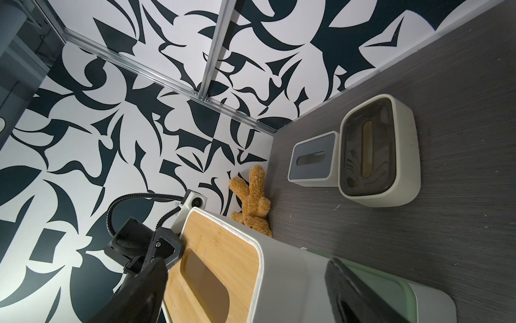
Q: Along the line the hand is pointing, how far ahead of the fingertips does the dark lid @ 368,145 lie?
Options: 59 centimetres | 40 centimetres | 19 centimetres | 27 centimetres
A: 27 centimetres
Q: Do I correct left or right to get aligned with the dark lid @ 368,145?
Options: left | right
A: right
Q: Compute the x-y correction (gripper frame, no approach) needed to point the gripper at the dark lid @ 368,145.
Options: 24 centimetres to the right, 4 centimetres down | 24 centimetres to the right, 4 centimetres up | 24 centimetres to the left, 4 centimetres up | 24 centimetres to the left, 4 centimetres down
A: 24 centimetres to the right, 4 centimetres down
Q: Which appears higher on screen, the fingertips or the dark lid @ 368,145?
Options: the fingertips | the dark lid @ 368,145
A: the dark lid @ 368,145
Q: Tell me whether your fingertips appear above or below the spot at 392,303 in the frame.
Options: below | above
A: above
